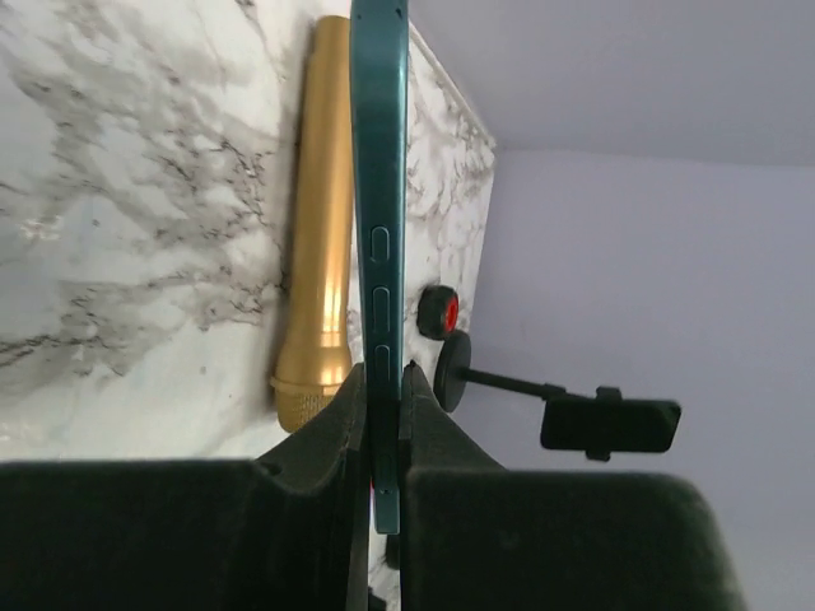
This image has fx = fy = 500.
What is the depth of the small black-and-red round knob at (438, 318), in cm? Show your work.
Real size ~ 5.6 cm
Edge pixels: (438, 285), (438, 339)
Apparent size = 339 - 285 = 54 px
Distance from the camera = focal length * real size / apparent size = 500 * 5.6 / 54 = 51.9 cm
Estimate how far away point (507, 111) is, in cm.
58.7
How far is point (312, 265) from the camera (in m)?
0.277
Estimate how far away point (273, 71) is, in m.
0.255
